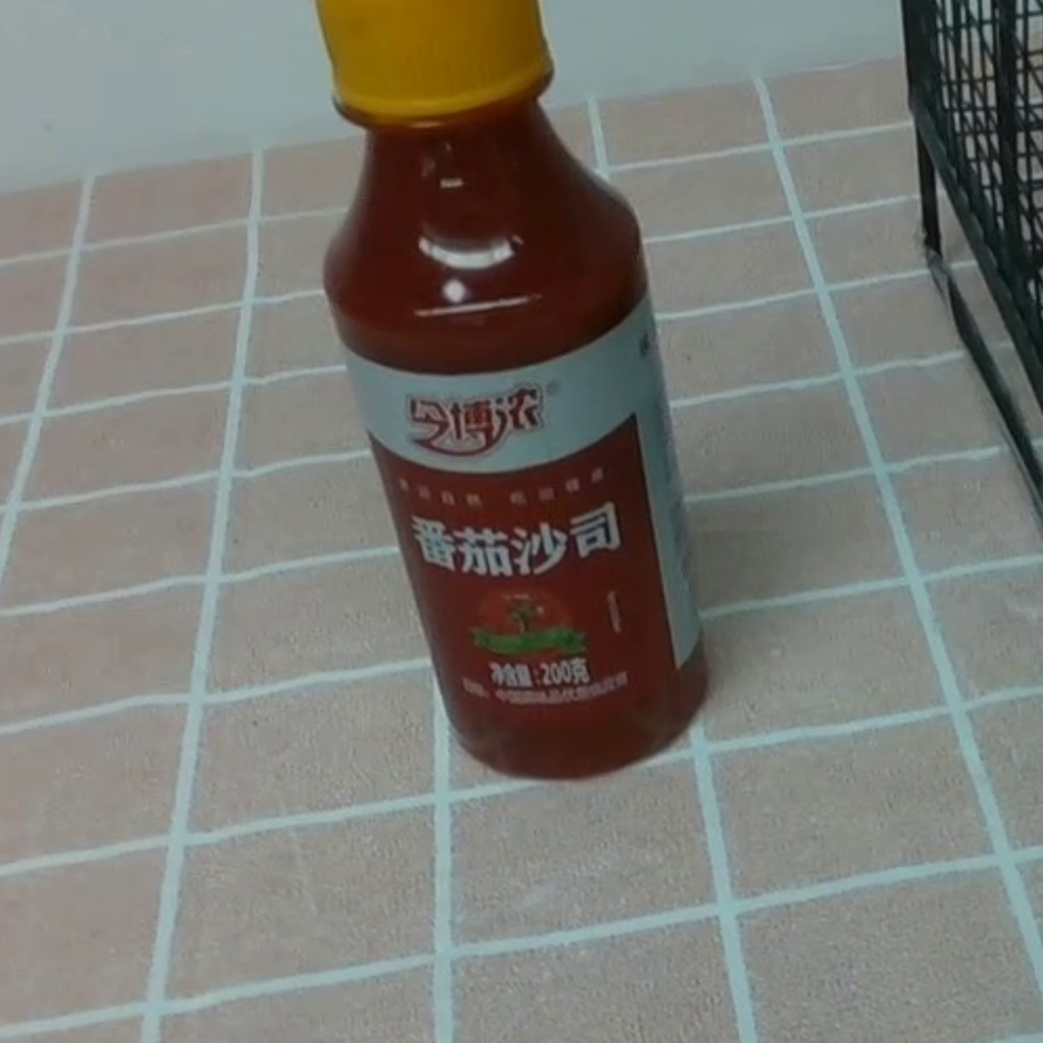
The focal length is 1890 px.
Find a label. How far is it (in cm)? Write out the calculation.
Location: (522, 453)
Endpoints: (400, 542), (682, 489)
Span in pixels = √((682 - 400)² + (542 - 489)²) = 287 px
Real span ≈ 4.7 cm
Distance from the camera = focal length · real span / span in pixels = 1890 · 4.7 / 287 = 31.0 cm
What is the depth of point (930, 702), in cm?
34.4
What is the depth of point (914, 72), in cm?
43.2
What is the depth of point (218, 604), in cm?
38.6
